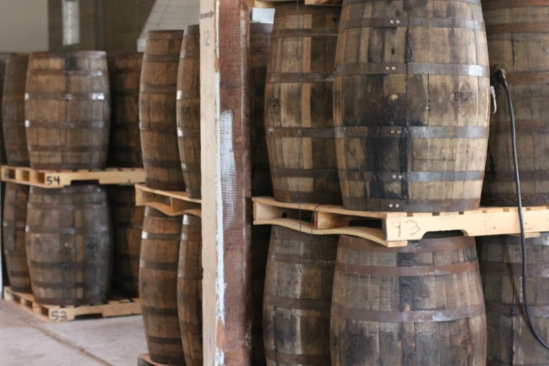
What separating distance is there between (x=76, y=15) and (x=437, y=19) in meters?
13.2

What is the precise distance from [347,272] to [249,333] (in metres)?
1.03

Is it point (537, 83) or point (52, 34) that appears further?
point (52, 34)

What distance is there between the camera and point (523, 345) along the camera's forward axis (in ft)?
17.6

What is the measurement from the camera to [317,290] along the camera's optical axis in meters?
5.40

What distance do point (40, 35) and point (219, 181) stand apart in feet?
39.2

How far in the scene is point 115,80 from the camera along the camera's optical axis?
31.6ft

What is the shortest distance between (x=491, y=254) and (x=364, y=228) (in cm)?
94

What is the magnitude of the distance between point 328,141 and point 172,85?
1979 mm

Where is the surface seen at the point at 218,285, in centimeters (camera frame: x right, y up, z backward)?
(-33, -60, -562)

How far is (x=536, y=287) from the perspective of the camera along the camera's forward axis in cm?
538

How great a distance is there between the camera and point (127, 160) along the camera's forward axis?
962cm

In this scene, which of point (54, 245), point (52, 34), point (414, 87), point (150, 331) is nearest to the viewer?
point (414, 87)

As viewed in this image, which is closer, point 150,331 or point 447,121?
point 447,121

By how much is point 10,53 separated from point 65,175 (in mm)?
7228

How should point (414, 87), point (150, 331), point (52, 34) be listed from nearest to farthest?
point (414, 87) → point (150, 331) → point (52, 34)

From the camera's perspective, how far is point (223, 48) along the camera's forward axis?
220 inches

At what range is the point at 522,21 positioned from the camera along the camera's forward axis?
5.30m

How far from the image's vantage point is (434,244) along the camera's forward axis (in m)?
4.93

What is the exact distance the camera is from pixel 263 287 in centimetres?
600

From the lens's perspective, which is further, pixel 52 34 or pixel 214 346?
pixel 52 34

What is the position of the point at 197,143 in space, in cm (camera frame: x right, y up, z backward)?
(-51, 26, -631)

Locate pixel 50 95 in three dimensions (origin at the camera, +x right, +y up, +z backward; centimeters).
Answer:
(-213, 83, -910)
